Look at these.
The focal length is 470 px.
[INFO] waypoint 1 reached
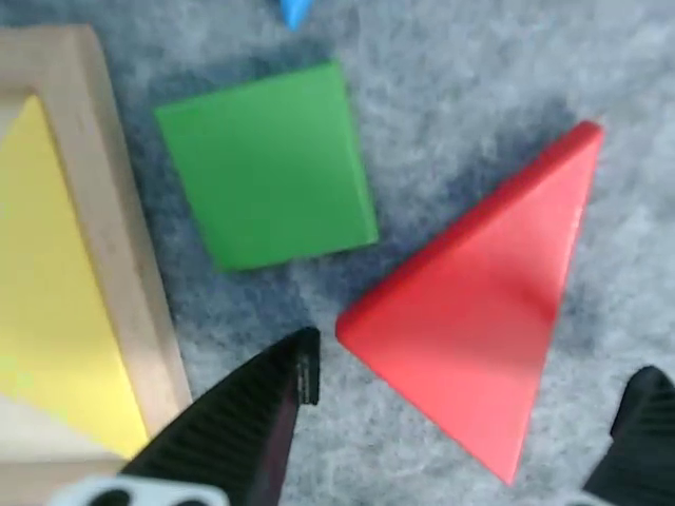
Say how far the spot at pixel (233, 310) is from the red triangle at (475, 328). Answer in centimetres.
approx. 5.7cm
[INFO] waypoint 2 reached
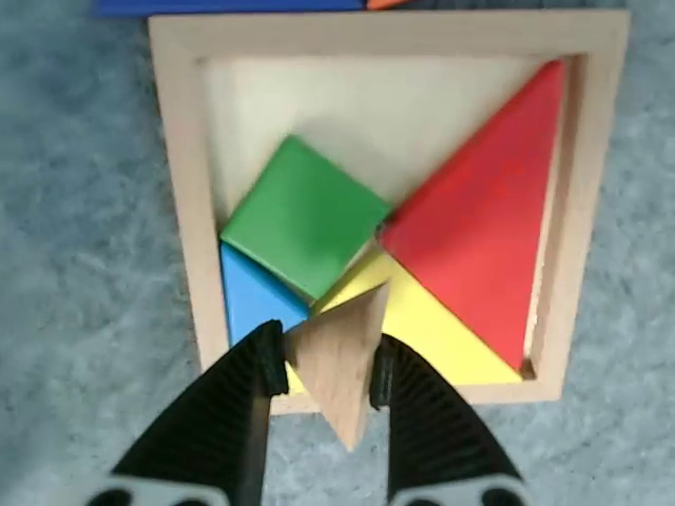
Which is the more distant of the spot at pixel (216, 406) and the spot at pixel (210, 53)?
the spot at pixel (210, 53)
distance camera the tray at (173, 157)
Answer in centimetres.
approx. 12.7cm
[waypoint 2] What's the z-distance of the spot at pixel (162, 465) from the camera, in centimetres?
approx. 7.8cm
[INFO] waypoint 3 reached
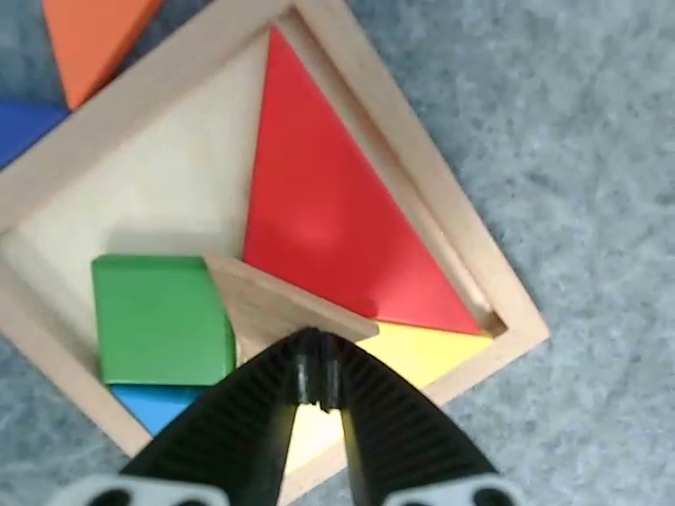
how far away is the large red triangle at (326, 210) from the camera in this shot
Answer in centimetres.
approx. 12.2cm
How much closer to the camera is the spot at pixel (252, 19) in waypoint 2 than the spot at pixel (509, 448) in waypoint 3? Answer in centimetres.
4.0cm
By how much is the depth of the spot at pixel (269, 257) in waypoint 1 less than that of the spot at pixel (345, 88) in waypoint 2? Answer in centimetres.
3.1cm
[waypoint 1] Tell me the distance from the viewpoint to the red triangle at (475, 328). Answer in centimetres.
approx. 10.6cm
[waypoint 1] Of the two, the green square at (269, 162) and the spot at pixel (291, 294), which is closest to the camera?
the green square at (269, 162)
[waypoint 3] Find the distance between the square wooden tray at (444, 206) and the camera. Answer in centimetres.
approx. 12.5cm
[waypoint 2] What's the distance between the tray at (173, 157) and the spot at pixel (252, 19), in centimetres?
approx. 4.0cm
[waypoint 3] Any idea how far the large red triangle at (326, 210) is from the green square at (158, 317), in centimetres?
approx. 5.3cm
